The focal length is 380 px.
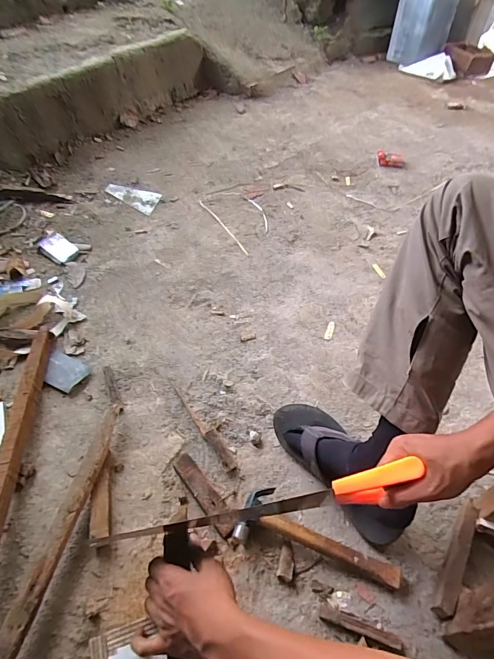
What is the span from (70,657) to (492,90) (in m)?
2.686

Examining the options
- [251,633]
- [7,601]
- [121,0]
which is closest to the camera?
[251,633]

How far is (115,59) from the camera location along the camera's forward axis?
1391 millimetres

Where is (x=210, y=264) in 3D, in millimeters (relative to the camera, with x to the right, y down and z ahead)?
(-98, -174, 1012)

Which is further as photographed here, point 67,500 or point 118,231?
point 118,231

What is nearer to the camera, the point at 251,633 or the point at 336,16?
the point at 251,633

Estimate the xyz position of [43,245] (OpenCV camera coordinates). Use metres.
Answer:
(-0.548, -0.227, 1.013)

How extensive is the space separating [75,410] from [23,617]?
0.324 metres

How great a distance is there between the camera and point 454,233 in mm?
486

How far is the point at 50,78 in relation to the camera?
126.5cm

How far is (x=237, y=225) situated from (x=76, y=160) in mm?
664

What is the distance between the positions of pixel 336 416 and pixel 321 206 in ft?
2.463

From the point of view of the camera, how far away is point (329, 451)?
609 millimetres

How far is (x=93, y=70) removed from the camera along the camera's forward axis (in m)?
1.335

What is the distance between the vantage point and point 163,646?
388mm

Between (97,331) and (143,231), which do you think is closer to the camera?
(97,331)

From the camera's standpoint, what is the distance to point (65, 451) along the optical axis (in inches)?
26.32

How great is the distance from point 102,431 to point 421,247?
58.5 cm

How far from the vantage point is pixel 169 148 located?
141.2 centimetres

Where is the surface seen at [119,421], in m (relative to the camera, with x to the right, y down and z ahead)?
(-0.239, 0.172, 0.707)

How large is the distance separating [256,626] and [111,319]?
2.269ft

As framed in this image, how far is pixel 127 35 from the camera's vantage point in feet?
5.163

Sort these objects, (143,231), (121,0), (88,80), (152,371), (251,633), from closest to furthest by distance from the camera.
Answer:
(251,633)
(152,371)
(143,231)
(88,80)
(121,0)
